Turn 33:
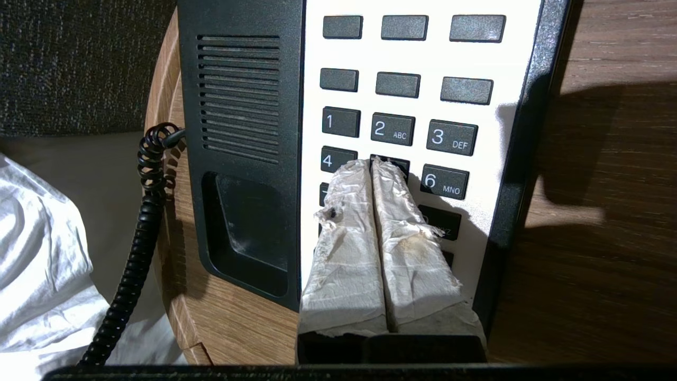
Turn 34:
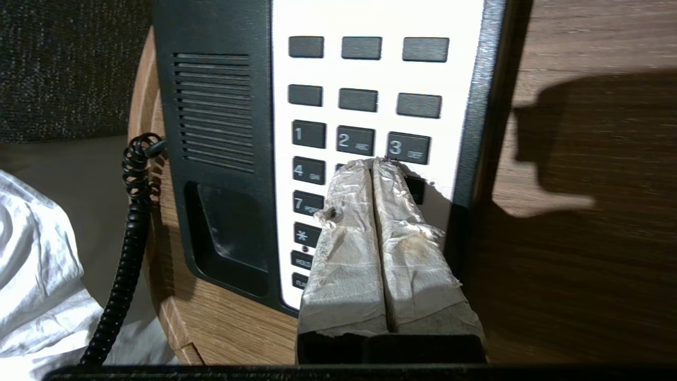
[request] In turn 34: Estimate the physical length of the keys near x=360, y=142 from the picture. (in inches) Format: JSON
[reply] {"result_in": 0.6}
